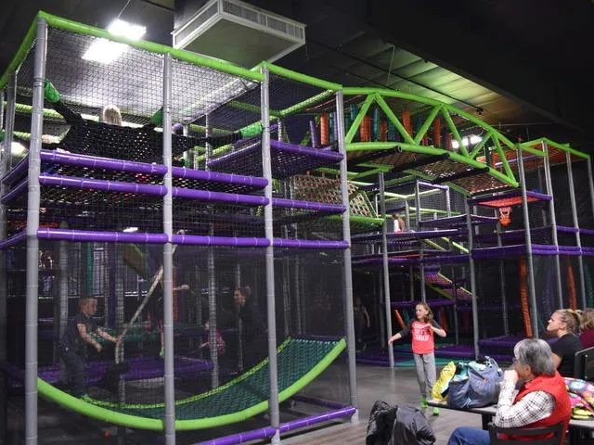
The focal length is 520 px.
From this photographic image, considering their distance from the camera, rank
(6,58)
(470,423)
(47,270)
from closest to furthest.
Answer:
(47,270) → (470,423) → (6,58)

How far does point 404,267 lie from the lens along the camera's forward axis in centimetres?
1338

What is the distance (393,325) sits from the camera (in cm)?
1533

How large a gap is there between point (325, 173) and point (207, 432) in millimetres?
4932

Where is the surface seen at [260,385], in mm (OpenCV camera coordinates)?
(-398, 1764, 5585)

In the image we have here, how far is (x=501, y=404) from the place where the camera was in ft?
11.8

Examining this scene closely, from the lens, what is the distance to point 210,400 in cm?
526

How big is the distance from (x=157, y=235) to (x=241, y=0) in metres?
3.81

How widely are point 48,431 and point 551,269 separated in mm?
9224

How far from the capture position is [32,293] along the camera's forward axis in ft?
13.0

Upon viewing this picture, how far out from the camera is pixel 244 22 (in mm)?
6679

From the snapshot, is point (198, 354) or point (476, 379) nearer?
point (476, 379)

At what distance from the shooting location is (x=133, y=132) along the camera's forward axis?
15.7 ft

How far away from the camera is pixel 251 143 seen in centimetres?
616

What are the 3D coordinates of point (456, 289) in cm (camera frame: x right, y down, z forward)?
(396, 168, 1297)

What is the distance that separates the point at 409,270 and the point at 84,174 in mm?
9726

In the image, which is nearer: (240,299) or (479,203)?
(240,299)

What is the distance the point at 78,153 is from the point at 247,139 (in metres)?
2.17

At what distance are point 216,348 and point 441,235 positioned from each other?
7.55m

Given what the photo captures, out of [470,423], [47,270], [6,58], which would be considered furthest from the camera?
[6,58]

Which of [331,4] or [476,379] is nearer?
[476,379]

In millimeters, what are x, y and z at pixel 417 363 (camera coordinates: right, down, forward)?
(1594, 1879, 6905)

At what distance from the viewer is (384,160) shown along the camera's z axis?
29.6 feet
